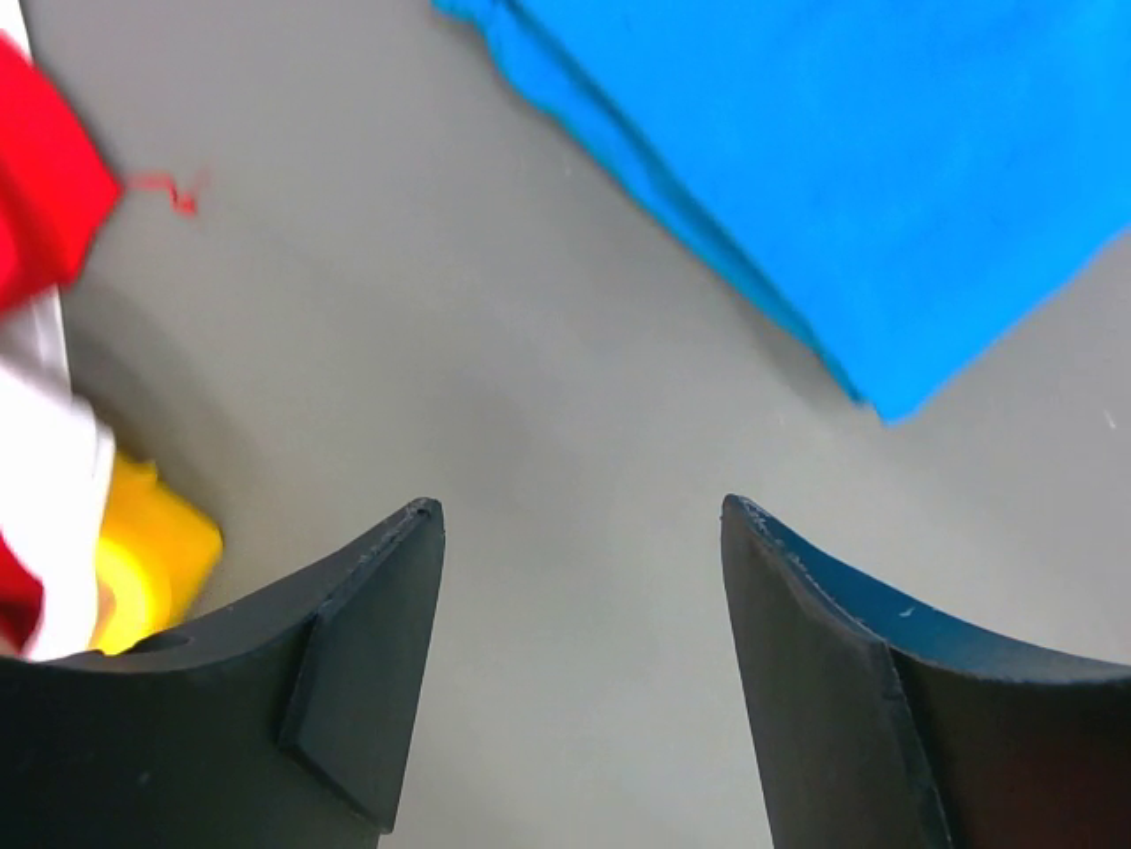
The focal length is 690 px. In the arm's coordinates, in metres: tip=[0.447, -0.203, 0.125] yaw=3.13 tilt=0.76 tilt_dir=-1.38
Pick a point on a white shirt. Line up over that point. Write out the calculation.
White shirt: pixel (45, 462)
Spot straight below the gripper: (634, 443)
Gap right in the image ~ -0.186 m
Gap up in the image ~ -0.002 m
Image right, in the arm's axes = (cos(yaw), sin(yaw)) = (cos(3.13), sin(3.13)) = (-1.000, 0.012)
Image up, in the arm's axes = (-sin(yaw), cos(yaw)) = (-0.012, -1.000)
Move = gap right * image right + gap up * image up = -0.186 * (-1.000, 0.012) + (-0.002) * (-0.012, -1.000) = (0.186, 0.000) m
New position = tip + move = (0.447, -0.203) + (0.186, 0.000) = (0.633, -0.203) m
Length of the move = sqrt(0.186**2 + 0.000**2) = 0.186 m
Lined up before the move (within 0.02 m)? 0.186 >= 0.02, so no
